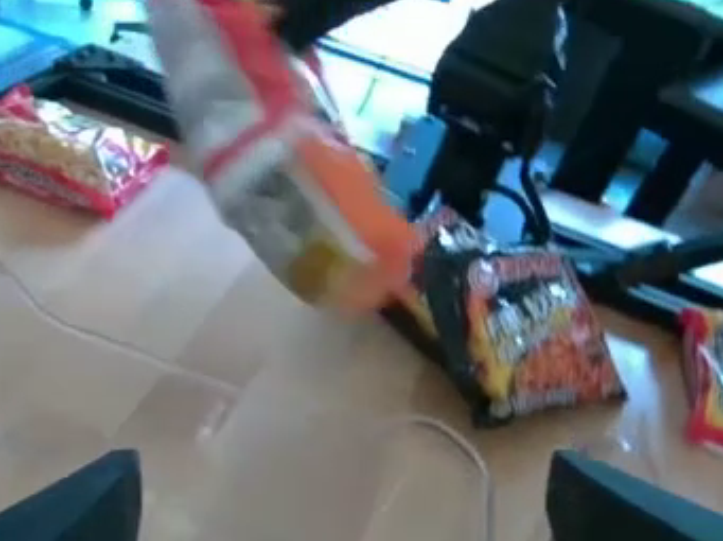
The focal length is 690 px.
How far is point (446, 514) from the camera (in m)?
0.375
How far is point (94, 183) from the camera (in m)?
0.482
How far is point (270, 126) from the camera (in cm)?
18.0
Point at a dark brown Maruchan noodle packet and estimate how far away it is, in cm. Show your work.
Pixel: (518, 327)
Endpoints: (497, 251), (544, 407)
Size in the image = sqrt((544 - 497)^2 + (407 - 251)^2) = 163 px
True size: about 10.2 cm
Distance from the camera = focal length * true size / size in the image = 690 * 10.2 / 163 = 43.2 cm
